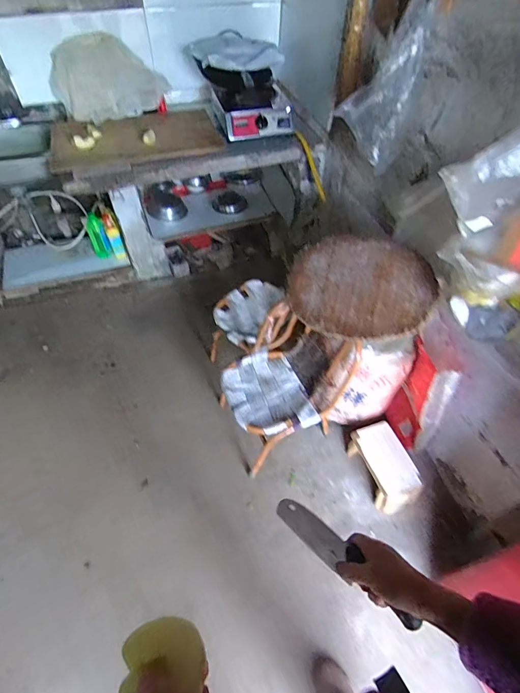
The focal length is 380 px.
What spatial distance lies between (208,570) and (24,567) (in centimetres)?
59.2

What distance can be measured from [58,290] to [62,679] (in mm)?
1532

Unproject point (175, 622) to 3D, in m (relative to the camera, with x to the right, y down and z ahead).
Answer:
(-0.084, 0.273, 0.378)

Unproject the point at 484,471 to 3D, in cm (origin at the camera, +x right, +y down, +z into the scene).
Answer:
(68.5, 38.4, 116.7)

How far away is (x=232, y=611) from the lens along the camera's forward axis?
1.16 m

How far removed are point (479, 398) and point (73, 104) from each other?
190.8 cm

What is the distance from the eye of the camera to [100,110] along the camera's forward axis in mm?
1626

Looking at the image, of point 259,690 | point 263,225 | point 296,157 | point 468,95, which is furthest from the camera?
point 263,225

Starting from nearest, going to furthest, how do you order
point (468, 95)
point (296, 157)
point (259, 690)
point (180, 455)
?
point (468, 95) < point (259, 690) < point (180, 455) < point (296, 157)

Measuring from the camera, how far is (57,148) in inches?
56.33

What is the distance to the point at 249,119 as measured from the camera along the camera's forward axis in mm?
1514

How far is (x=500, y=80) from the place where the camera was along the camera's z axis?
2.758 feet

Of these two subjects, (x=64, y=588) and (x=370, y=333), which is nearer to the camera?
(x=370, y=333)

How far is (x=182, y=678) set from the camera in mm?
349

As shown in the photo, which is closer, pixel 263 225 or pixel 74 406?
pixel 74 406

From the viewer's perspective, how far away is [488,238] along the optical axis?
76.0 cm

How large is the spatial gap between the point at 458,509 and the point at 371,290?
2.789 ft

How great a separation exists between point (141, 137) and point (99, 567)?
154.9 cm

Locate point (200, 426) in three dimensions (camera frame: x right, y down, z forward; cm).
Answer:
(-23.7, 31.5, 151.2)

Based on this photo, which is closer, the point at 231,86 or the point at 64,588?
the point at 64,588

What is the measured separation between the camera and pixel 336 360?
1221 millimetres

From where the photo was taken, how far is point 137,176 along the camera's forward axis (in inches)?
56.93

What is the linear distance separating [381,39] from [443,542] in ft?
5.24
